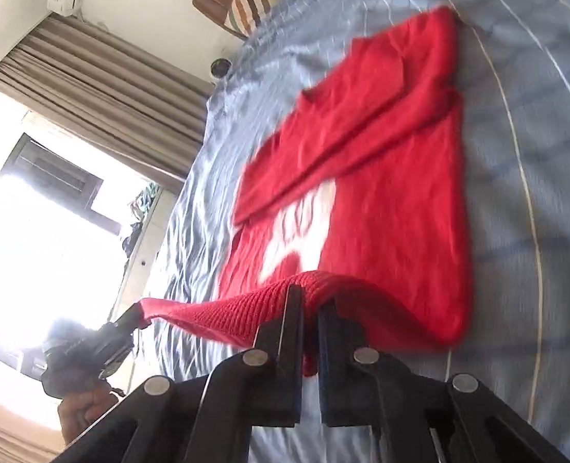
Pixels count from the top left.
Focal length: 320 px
1. Compute the norm of the vector from pixel <224, 8> to pixel <335, 112>.
1. 2960 mm 2. 1850 mm 3. 4736 mm 4. 1157 mm
2.
2. Find the distance between pixel <513, 328> and the camera.
1. 112 mm 2. 246 mm
1.
3. Quick check: how far is pixel <513, 328> from pixel <220, 283>?
1. 741 mm 2. 365 mm
2.
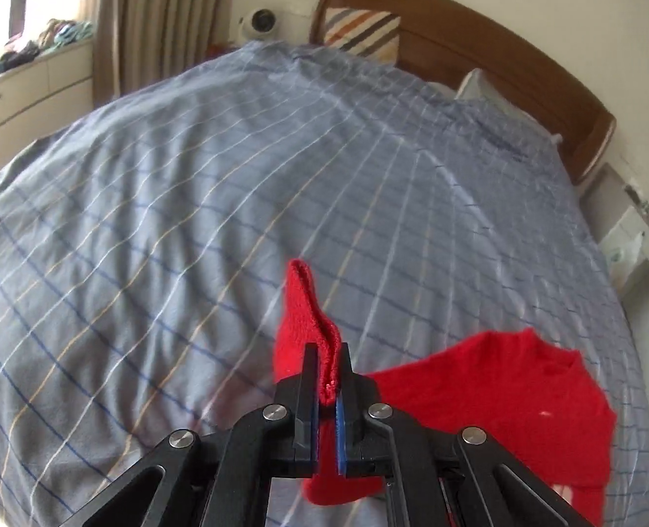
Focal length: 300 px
4. Compute the norm of the vector from pixel <344, 219> to pixel <72, 203>.
1. 206 mm 2. 679 mm 3. 374 mm
3.
5. Find the distance between pixel <120, 347> and the camera.
1. 217 mm 2. 55 mm 3. 110 mm 4. 28 mm
1.
6. Quick check: how far is pixel <396, 207> from pixel <120, 347>?
1. 733 mm 2. 1263 mm 3. 2175 mm 4. 426 mm
4.
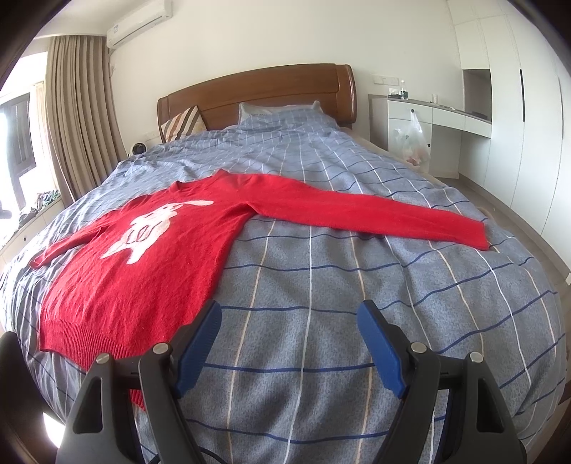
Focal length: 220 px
7. Compute the norm of the vector from pixel <237, 111> to pixel <367, 401>.
1. 1947 mm 2. 1082 mm
1.
8. Find the distance between pixel <335, 303> and the camera.
1. 177 mm 2. 111 mm
1.
9. Quick check: how far is pixel <253, 163> from pixel <335, 303>?
1. 474 mm 2. 190 mm 3. 300 mm 4. 749 mm
1.
